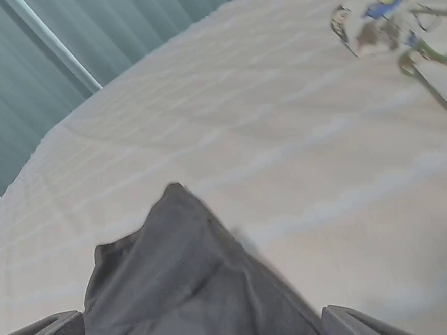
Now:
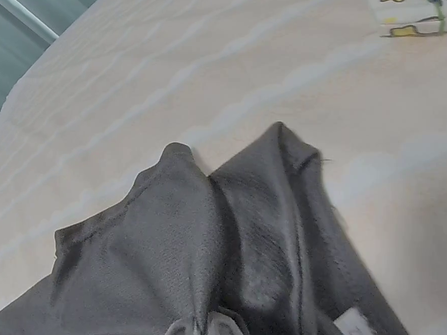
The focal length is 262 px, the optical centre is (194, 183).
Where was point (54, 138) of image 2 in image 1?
[89, 238]
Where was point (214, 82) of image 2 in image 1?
[294, 265]
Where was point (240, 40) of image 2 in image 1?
[326, 205]
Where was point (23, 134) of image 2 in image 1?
[53, 206]
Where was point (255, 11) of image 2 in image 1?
[343, 161]
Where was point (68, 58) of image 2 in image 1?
[109, 127]
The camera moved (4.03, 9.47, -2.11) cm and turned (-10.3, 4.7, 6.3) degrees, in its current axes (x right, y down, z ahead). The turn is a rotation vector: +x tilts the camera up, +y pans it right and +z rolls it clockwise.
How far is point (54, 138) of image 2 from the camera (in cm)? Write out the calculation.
In image 1: (89, 238)
Lens distortion: too large to triangulate
Depth ~ 34.6 cm
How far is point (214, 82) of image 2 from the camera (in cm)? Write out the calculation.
In image 1: (294, 265)
Lens distortion: too large to triangulate
Depth ~ 19.4 cm
